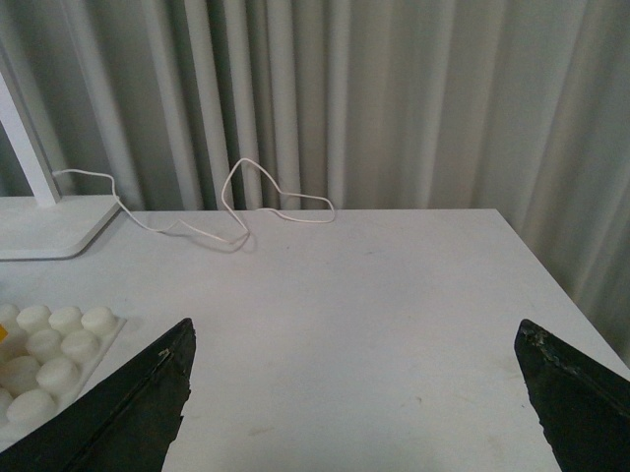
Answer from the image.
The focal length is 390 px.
What depth would a depth sensor at the camera report for the surface at <393, 436>, in centimeters? Round it. 28 centimetres
I want to know how far the surface at <551, 106> is from the camera. Give it in centimeters. Round it. 53 centimetres
Does the surface at <118, 74> lie beyond 90 centimetres of the camera? (yes/no) No
Give the depth of the surface at <288, 256> relative to the camera. Give it in centimeters. Round it. 49 centimetres
